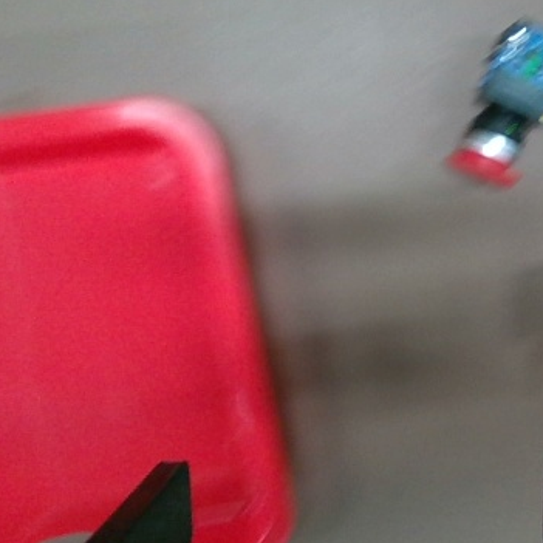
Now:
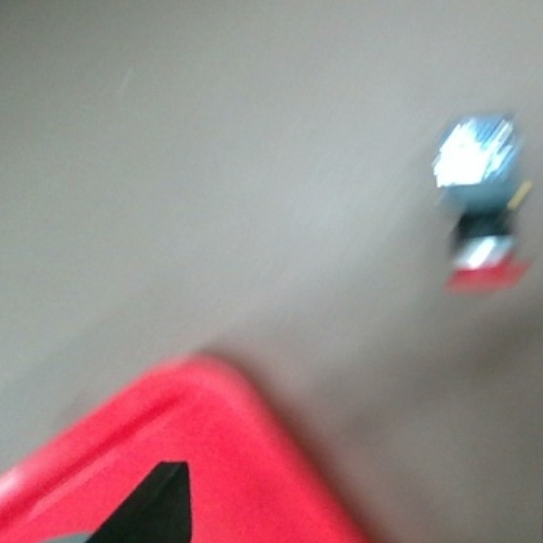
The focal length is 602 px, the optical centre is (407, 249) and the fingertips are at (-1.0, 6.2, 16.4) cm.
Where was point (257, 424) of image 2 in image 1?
[217, 201]
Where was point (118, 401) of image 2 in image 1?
[80, 113]
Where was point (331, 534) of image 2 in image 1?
[239, 333]
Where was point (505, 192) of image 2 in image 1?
[538, 105]
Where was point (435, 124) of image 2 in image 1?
[505, 17]
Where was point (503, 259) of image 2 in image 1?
[506, 161]
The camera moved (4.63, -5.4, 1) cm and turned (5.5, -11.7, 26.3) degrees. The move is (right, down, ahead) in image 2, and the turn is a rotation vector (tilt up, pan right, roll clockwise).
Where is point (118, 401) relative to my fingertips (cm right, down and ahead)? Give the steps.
Same point in image 1: (80, 113)
Lens distortion: small
Without the rotation = (80, 113) rotated by (-5.5, 11.7, -26.3) degrees = (212, 297)
Disparity in y = 297 - 401 = -104 px
Pixels from centre = 297 - 249 = 48 px
Depth = (focal length × move down - pixels from centre × move ahead) / disparity = (602 × (-5.4) - 48 × 1) / (-104) = (-3250.8 - 48) / (-104) = -3298.8 / (-104) = 31.7 cm
Right of the camera ≈ -15.4 cm
Down from the camera ≈ 8.1 cm
Offset = (right, down, depth) - fingertips = (-15.4, 8.1, 31.7) - (-1.0, 6.2, 16.4) = (-14.4, 1.9, 15.3) cm
Between the fingers? no
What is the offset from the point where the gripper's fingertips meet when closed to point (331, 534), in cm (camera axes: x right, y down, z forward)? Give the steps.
Same point in image 1: (239, 333)
Lens distortion: small
Without the rotation = (239, 333) rotated by (-5.5, 11.7, -26.3) degrees = (426, 426)
Disparity in y = 426 - 534 = -108 px
Pixels from centre = 426 - 249 = 177 px
Depth = (focal length × move down - pixels from centre × move ahead) / disparity = (602 × (-5.4) - 177 × 1) / (-108) = (-3250.8 - 177) / (-108) = -3427.8 / (-108) = 31.7 cm
Right of the camera = (x - centre x) × depth / focal length = (331 - 407) × 31.7 / 602 = -4.0 cm
Down from the camera = (y - centre y) × depth / focal length = (534 - 249) × 31.7 / 602 = 15.0 cm
Offset = (right, down, depth) - fingertips = (-4.0, 15.0, 31.7) - (-1.0, 6.2, 16.4) = (-3.0, 8.8, 15.3) cm
Between the fingers? no
